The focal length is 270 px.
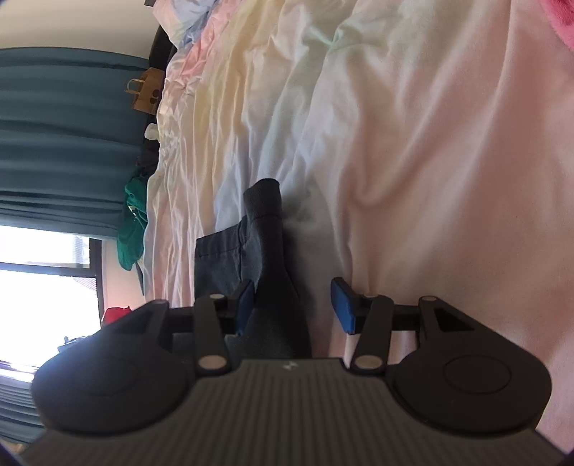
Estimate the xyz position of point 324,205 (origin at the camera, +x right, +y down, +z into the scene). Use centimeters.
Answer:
(1.9, -1.2, 16.1)

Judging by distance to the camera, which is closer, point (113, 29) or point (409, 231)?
point (409, 231)

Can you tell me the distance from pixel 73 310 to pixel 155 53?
76.23 inches

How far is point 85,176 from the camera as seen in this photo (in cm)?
133.1

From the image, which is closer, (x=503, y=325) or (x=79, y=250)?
(x=503, y=325)

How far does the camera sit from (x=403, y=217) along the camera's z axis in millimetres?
119

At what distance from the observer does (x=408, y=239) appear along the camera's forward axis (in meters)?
0.12

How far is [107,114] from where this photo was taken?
1.40 metres

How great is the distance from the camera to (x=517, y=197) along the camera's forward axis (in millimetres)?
75

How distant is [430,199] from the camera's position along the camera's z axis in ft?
0.35

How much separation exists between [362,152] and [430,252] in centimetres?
6.4

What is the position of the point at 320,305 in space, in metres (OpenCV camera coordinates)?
(0.018, 0.051, 0.162)

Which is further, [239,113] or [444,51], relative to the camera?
[239,113]

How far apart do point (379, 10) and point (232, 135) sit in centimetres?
21.2

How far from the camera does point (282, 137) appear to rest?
21.5 centimetres

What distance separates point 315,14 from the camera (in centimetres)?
17.7

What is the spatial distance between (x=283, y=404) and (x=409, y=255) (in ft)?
0.30

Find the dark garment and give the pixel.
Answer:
(267, 258)
